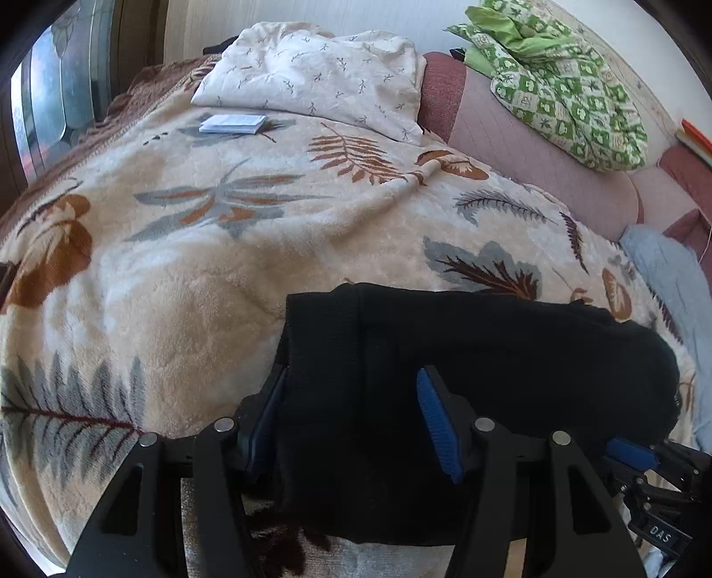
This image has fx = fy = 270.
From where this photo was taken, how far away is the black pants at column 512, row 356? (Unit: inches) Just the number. 5.8
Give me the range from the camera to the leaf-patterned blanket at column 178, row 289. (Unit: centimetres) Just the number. 10.6
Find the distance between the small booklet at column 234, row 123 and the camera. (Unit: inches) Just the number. 11.0
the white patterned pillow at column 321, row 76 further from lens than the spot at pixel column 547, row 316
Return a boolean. true
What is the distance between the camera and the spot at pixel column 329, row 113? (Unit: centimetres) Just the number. 34.5
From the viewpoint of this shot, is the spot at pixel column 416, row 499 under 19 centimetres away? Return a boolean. true
